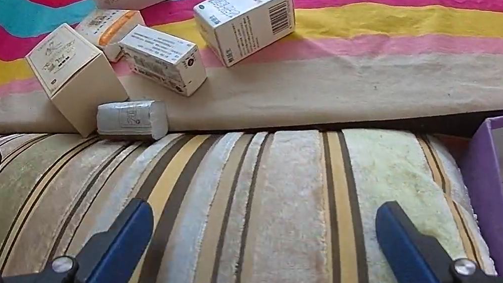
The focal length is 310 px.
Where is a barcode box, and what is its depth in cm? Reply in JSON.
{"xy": [163, 60], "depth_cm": 20.0}
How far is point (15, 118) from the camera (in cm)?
24.0
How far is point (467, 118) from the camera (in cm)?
18.7
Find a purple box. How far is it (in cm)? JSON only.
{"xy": [490, 165], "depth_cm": 15.7}
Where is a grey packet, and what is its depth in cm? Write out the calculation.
Pixel: (133, 119)
Opposite edges: (132, 101), (132, 138)
Apparent span = 138 - 101 = 37 px
True span ≈ 2.3 cm
Depth = focal length * true span / apparent span = 310 * 2.3 / 37 = 19.3 cm
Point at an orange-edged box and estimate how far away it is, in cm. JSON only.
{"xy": [114, 28], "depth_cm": 24.6}
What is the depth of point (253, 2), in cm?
21.4
